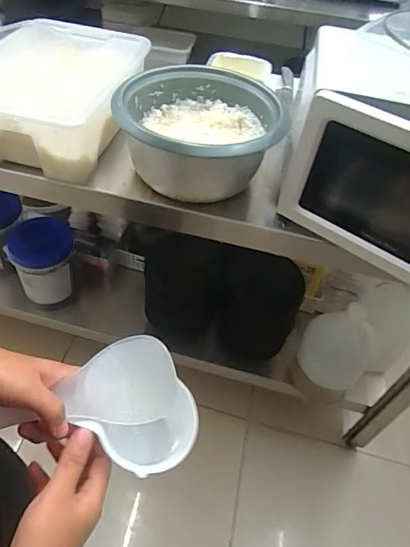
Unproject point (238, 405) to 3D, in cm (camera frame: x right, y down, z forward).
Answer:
(9.4, 37.5, 132.0)

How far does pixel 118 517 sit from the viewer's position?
1113mm

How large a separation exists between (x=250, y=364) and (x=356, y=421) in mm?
306

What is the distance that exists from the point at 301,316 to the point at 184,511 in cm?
57.8

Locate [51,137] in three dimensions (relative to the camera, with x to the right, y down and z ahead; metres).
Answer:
(-0.247, -0.220, 0.650)

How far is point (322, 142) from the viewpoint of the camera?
0.602m

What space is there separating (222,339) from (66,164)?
2.049 ft

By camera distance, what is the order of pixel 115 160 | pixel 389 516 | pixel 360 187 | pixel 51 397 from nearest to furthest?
pixel 51 397, pixel 360 187, pixel 115 160, pixel 389 516

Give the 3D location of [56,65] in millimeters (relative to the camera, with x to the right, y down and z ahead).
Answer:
(-287, -401, 760)

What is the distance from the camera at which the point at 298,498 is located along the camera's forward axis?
4.096ft

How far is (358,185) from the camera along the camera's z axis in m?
0.681

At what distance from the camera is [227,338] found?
1.141 metres

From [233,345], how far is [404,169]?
645 mm

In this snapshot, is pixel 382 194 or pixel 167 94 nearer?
pixel 382 194

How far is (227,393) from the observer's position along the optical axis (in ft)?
4.345

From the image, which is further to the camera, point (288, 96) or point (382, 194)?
point (288, 96)

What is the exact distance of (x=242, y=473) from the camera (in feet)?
3.947

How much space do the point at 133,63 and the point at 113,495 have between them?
1.026 metres

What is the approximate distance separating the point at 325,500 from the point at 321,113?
107.4 cm

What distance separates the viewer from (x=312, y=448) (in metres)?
1.318

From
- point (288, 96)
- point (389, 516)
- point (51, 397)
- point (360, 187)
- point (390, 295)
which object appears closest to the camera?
point (51, 397)

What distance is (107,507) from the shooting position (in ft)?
3.666
